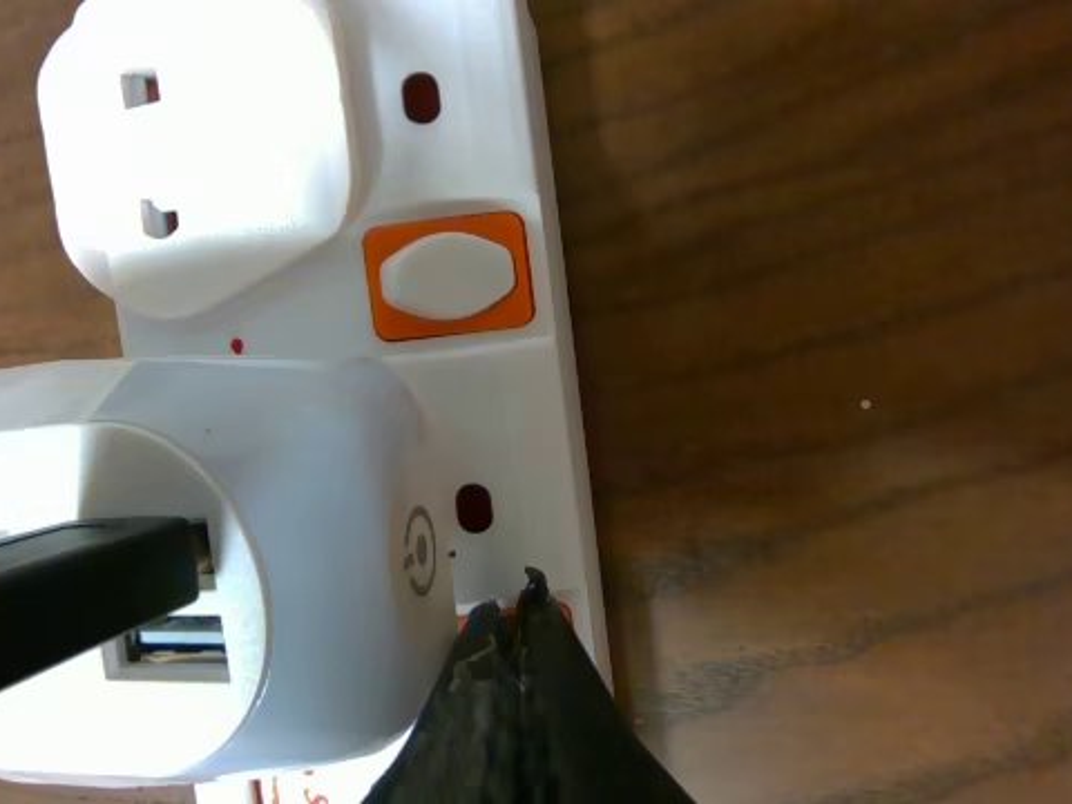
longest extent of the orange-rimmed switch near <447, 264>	2.1 centimeters
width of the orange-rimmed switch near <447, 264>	1.5 centimeters
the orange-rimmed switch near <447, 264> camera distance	9.7 centimeters
